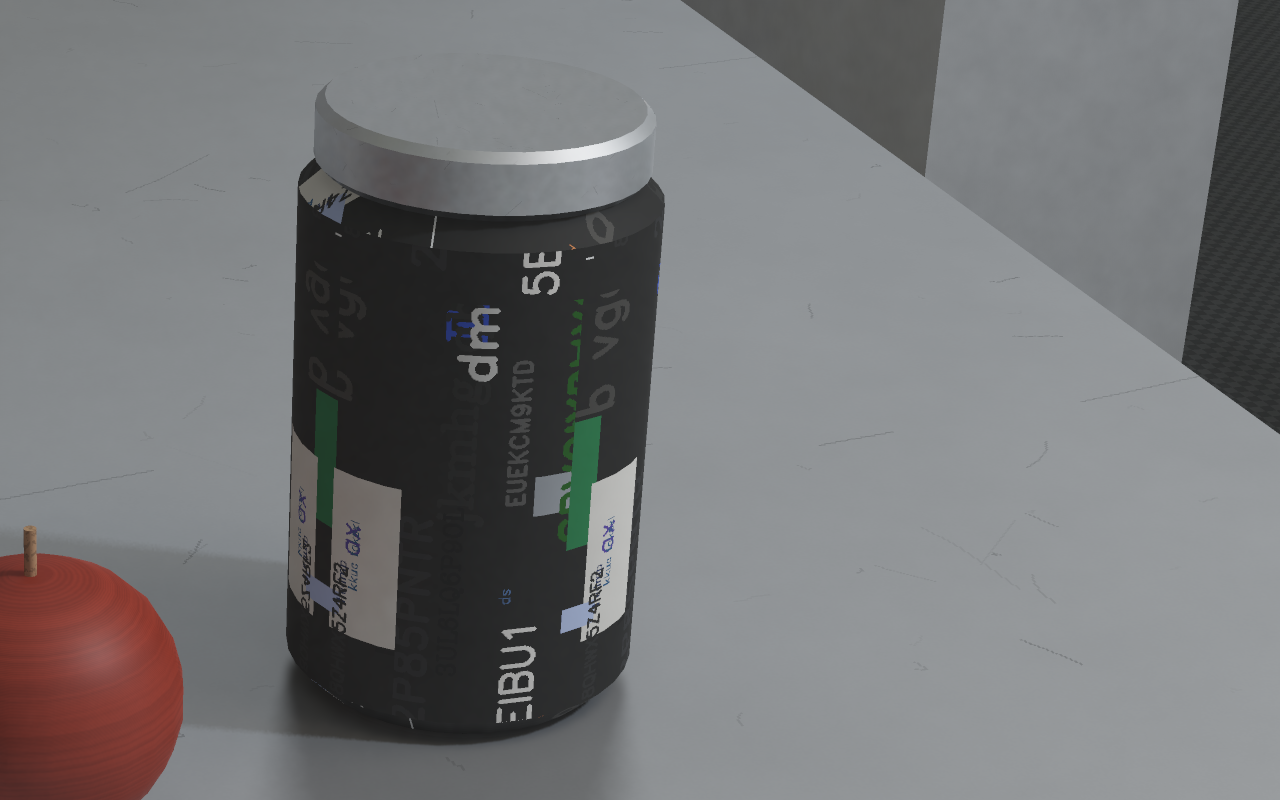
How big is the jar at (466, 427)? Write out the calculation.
True size: about 15.1 cm
Edge pixels: (447, 732), (490, 54)
Apparent size = sqrt((490 - 447)^2 + (732 - 54)^2) = 679 px
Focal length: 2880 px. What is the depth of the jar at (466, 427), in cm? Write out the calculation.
Depth = focal length * true size / apparent size = 2880 * 15.1 / 679 = 64.0 cm
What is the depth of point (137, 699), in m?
0.566
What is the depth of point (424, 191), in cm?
58.7
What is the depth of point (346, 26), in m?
1.142
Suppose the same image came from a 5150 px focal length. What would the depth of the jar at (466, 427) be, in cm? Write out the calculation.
Depth = focal length * true size / apparent size = 5150 * 15.1 / 679 = 114.5 cm
